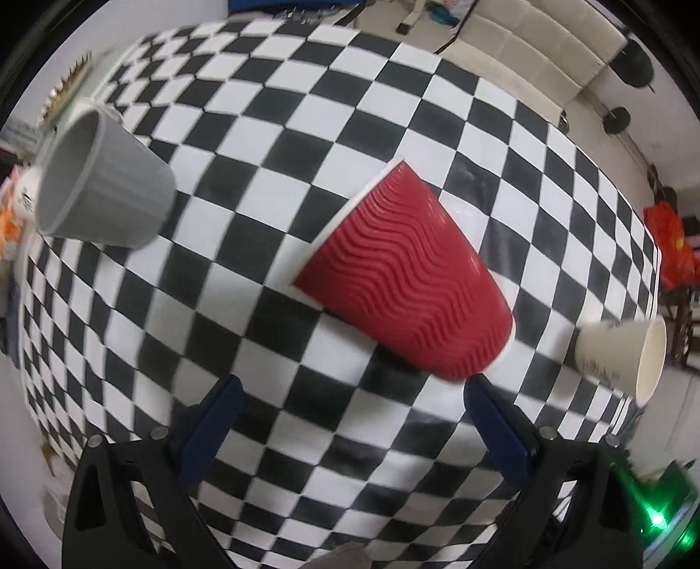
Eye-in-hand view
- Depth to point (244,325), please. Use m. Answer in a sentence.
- Seen from the camera, point (244,325) lies at a depth of 0.182 m.
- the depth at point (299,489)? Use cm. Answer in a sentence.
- Measured from the camera, point (299,489) is 18.5 cm away.
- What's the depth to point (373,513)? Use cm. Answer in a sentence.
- Point (373,513) appears at a camera distance of 18.9 cm.
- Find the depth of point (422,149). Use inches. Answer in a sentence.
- Point (422,149) is at a depth of 7.3 in.
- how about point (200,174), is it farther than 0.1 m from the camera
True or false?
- true
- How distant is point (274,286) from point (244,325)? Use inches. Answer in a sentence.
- Between point (244,325) and point (274,286), the distance is 1.4 in.
